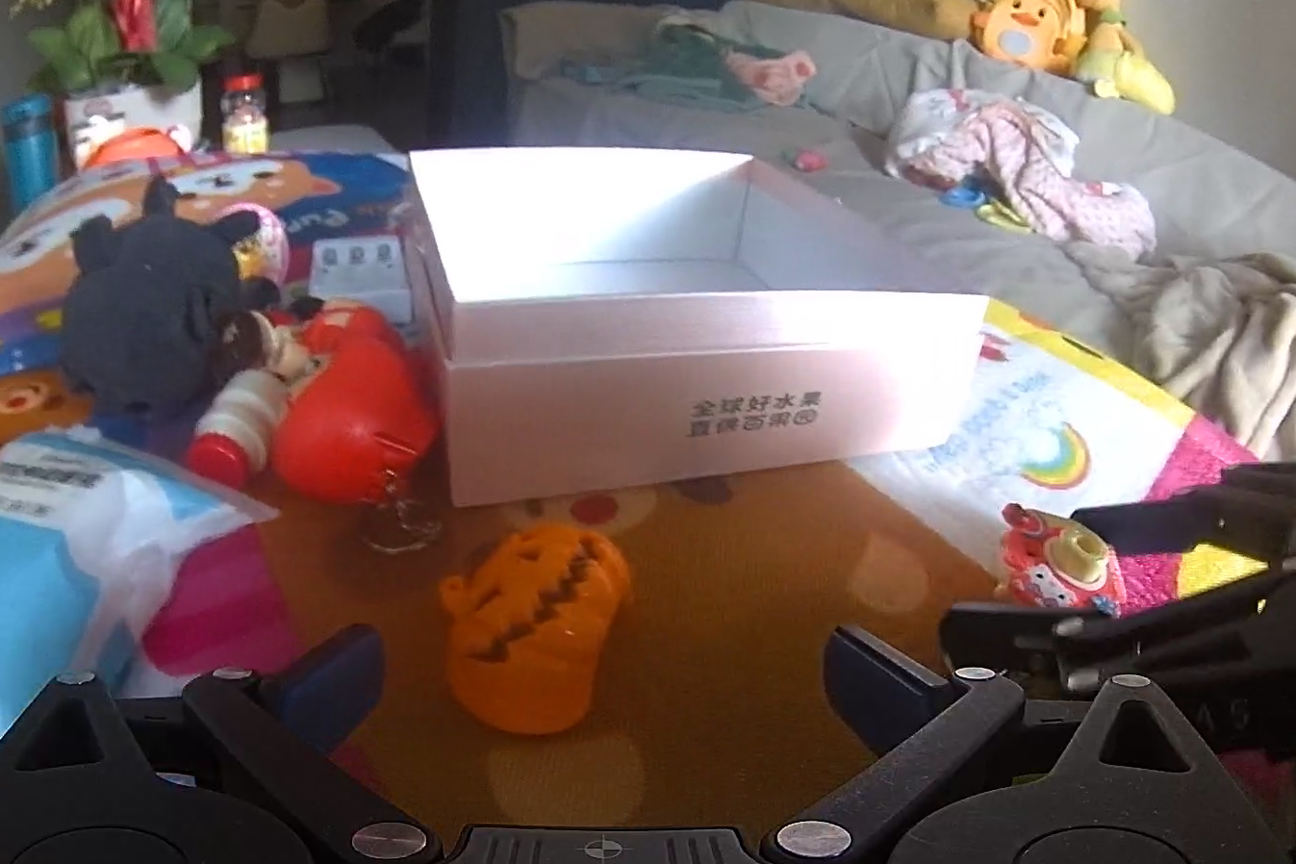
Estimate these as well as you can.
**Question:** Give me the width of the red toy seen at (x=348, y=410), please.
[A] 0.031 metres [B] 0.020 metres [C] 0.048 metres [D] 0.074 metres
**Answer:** [C]

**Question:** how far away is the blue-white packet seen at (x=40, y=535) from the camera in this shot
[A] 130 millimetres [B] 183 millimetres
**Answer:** [A]

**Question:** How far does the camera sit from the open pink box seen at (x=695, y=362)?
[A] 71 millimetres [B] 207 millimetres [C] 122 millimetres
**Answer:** [B]

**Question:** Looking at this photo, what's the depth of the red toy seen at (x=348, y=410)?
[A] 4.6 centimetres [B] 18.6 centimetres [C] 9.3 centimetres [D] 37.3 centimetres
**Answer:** [B]

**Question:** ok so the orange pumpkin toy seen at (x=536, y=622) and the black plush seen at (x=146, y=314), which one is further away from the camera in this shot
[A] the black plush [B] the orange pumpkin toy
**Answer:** [A]

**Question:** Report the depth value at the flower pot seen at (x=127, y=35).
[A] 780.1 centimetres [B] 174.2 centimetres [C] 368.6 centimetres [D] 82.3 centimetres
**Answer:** [D]

